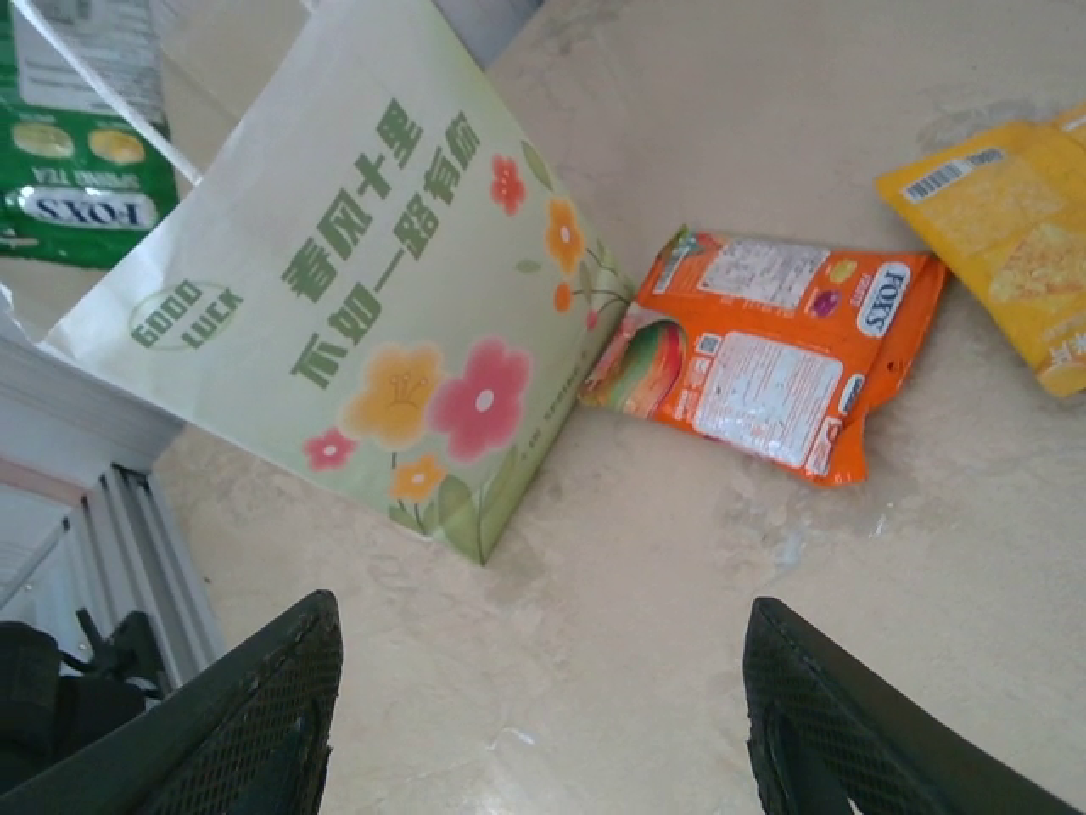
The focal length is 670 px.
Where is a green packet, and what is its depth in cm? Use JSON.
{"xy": [85, 187], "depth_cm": 25.3}
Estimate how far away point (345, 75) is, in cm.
24.5
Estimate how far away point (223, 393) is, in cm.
26.1
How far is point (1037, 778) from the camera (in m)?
0.25
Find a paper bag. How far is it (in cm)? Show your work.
Location: (379, 301)
Edges: (261, 455), (477, 70)
Size in pixels = sqrt((477 - 261)^2 + (455 - 70)^2) = 441 px
Actual size: about 19.2 cm
Distance from the camera = focal length * actual size / size in pixels = 670 * 19.2 / 441 = 29.2 cm
